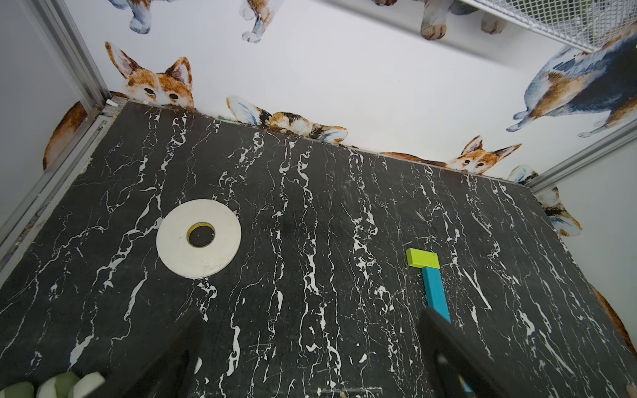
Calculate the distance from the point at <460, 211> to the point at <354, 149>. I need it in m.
0.294 m
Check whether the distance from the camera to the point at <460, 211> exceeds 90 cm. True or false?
False
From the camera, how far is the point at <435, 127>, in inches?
21.2 in
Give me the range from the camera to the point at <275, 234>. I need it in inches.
15.5 in
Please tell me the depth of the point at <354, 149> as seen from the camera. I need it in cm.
56.2 cm
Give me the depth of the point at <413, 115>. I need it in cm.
51.4 cm
